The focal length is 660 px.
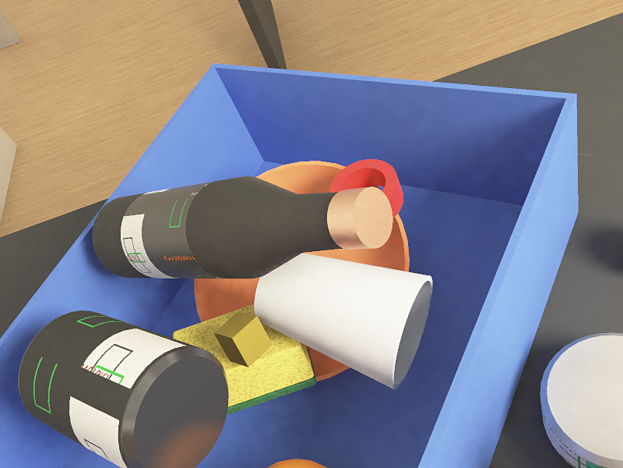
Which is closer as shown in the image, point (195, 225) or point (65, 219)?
point (195, 225)

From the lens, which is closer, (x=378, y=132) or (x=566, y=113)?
(x=566, y=113)

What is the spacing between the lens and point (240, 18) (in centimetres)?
247.4

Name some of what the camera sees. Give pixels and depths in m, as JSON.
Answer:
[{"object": "block", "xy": [243, 338], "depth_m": 0.400}, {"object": "can", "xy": [124, 391], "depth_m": 0.336}, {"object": "bottle", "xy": [233, 228], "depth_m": 0.360}, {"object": "cup", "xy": [349, 312], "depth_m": 0.377}]

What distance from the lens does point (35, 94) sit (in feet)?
8.54

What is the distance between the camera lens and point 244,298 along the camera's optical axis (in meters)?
0.52

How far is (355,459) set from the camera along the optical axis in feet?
1.45

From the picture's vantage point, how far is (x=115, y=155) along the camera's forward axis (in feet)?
7.18

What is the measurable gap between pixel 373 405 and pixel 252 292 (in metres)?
0.13

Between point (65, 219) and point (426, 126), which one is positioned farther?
point (65, 219)

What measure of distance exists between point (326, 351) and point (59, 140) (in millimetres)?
2194

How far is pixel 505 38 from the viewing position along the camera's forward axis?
1.94m

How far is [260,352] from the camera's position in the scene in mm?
410

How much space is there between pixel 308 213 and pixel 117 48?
252.2 cm

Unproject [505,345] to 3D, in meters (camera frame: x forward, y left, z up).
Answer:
(0.389, -0.114, -0.065)

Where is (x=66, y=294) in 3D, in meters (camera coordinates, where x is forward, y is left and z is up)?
(0.480, 0.177, -0.044)

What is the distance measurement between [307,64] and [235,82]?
1653mm

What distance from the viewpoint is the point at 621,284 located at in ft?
1.51
